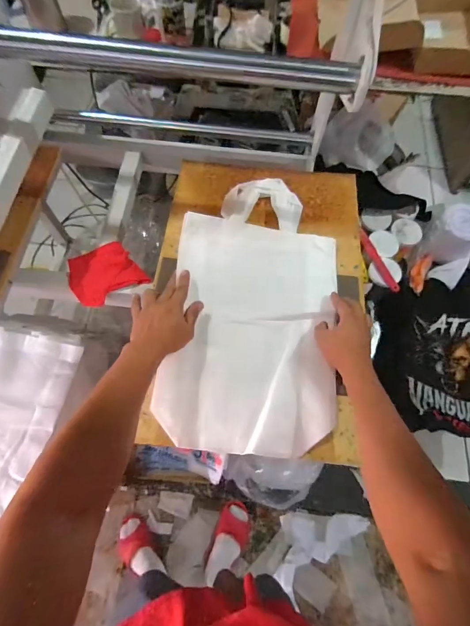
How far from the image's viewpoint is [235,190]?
0.715m

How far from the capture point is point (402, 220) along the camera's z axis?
3.496ft

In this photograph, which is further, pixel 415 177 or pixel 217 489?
pixel 415 177

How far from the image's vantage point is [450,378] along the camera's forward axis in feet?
3.401

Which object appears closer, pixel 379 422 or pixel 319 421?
pixel 379 422

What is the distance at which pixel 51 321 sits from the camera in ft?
3.194

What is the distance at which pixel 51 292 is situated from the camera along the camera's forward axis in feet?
4.194

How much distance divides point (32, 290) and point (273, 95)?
1039 mm

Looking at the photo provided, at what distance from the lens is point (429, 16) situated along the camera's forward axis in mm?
1043

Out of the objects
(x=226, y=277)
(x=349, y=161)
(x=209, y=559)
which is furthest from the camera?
(x=349, y=161)

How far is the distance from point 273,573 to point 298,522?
18.8 cm

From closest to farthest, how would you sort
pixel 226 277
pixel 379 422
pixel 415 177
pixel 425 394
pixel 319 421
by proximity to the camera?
pixel 379 422 → pixel 319 421 → pixel 226 277 → pixel 425 394 → pixel 415 177

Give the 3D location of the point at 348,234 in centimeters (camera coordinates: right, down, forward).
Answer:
(23.7, -16.4, 70.1)

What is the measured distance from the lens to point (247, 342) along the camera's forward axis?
0.578 meters

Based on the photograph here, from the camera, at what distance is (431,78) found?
3.119 ft

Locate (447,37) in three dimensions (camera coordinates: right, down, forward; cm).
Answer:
(64.4, -83.5, 101.6)

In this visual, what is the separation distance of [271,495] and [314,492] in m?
0.187

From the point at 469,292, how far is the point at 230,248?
958 mm

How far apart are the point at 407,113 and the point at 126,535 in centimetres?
248.1

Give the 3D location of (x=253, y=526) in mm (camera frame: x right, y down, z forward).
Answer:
(70, 800, 1256)

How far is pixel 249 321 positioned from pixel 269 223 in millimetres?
246

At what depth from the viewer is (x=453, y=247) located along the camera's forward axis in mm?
1128
